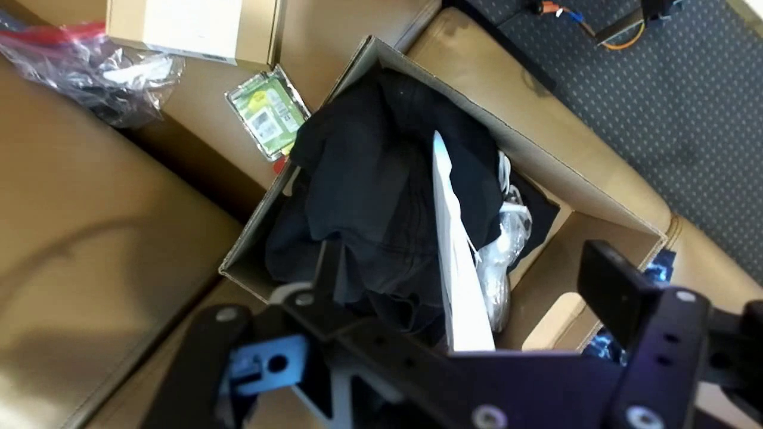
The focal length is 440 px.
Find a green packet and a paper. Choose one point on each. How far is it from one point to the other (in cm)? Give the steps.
Green packet: pixel (268, 113), depth ≈ 67.6 cm
Paper: pixel (462, 286), depth ≈ 36.8 cm
Gap in the image plane ≈ 32.7 cm
Depth gap = 67.6 − 36.8 = 30.8 cm
Distance = √(gap in the image plane² + depth gap²) = √(32.7² + 30.8²) = 44.9 cm
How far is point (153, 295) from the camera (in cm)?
44.1
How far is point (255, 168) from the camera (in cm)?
71.1
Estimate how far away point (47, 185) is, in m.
0.450
